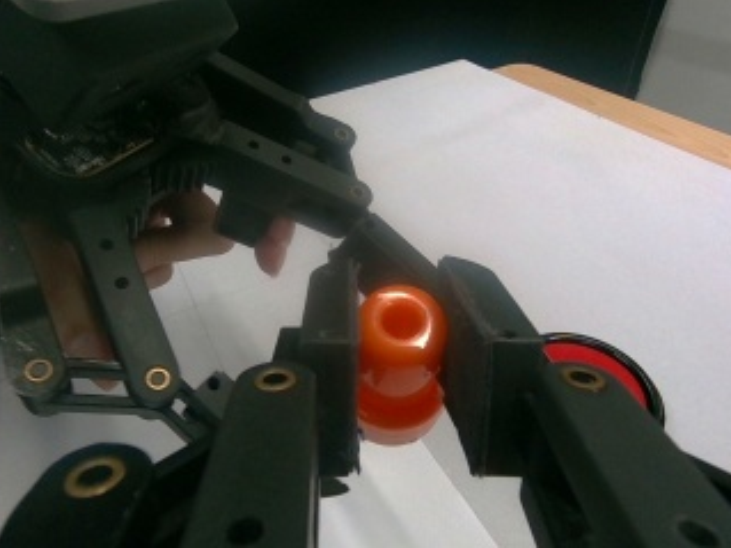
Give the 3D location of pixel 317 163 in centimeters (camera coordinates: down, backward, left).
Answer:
(-3.2, -14.3, 1.4)

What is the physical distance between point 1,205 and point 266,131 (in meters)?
0.07

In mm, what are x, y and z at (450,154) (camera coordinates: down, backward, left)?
(-99, -416, -70)

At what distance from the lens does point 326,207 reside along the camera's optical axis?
0.474 ft

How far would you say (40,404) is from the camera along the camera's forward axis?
0.10m

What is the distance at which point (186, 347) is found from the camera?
0.879 feet

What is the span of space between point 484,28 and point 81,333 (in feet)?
3.49

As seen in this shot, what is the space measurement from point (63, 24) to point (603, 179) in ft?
1.23

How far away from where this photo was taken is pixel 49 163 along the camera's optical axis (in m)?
0.11

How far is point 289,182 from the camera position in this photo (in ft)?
0.45

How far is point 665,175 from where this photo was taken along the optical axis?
375 mm

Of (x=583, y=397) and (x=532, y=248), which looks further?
(x=532, y=248)

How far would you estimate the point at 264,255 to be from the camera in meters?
0.17

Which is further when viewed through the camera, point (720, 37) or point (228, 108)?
point (720, 37)

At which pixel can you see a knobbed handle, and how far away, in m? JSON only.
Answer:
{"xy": [397, 363], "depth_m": 0.091}

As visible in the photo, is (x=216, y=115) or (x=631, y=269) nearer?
(x=216, y=115)

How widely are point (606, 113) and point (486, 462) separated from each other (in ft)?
1.68

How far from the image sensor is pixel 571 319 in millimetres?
271
